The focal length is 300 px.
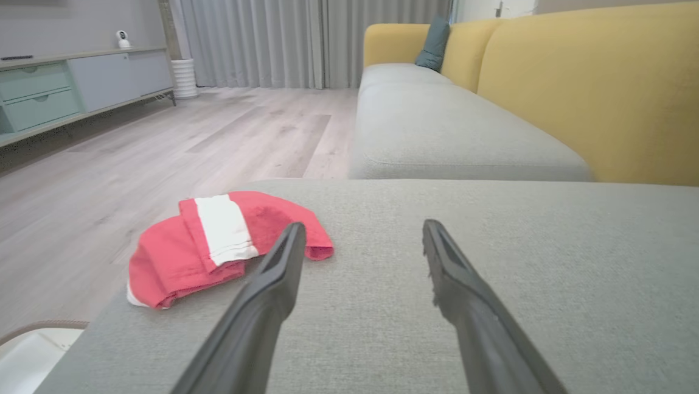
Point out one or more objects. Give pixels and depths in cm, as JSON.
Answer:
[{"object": "low media cabinet", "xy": [46, 94], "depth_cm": 164.5}, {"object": "teal pillow", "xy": [434, 42], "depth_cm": 225.9}]

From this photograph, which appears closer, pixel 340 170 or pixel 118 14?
pixel 340 170

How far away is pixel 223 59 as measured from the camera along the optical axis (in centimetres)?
367.1

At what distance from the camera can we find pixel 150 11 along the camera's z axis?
2.874 m

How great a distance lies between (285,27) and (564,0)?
294.5 centimetres

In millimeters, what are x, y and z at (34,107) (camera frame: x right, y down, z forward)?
(-1691, -482, 1586)

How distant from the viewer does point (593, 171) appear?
69.5cm

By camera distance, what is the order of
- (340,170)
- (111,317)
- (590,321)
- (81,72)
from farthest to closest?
(81,72) → (340,170) → (111,317) → (590,321)

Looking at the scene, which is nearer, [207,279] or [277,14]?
[207,279]

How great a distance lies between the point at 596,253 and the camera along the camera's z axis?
0.974 ft

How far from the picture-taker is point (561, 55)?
854 millimetres

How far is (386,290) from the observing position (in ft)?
0.891

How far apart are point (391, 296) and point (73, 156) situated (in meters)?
2.170

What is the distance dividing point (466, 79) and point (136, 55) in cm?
241.1

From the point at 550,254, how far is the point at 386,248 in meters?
0.173

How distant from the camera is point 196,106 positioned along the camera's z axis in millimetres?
2781

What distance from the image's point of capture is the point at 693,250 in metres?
0.293

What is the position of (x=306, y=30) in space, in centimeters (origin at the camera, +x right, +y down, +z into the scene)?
(-48.5, -191.0, 345.5)
